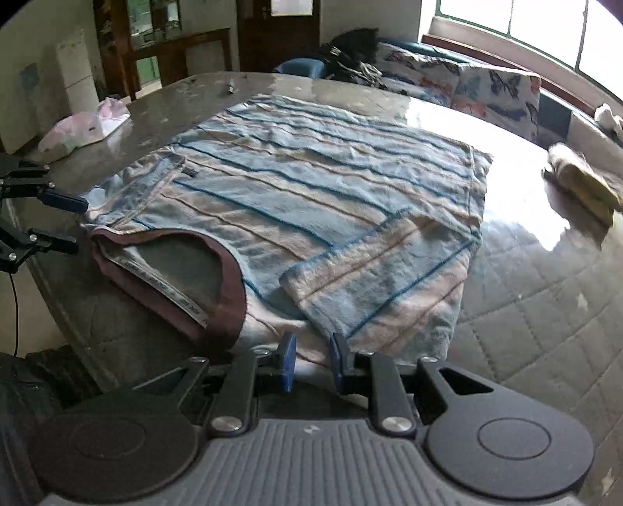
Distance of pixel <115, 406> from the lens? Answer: 5.3 cm.
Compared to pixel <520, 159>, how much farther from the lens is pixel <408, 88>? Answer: 103.9 cm.
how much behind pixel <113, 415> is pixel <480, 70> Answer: 117.3 cm.
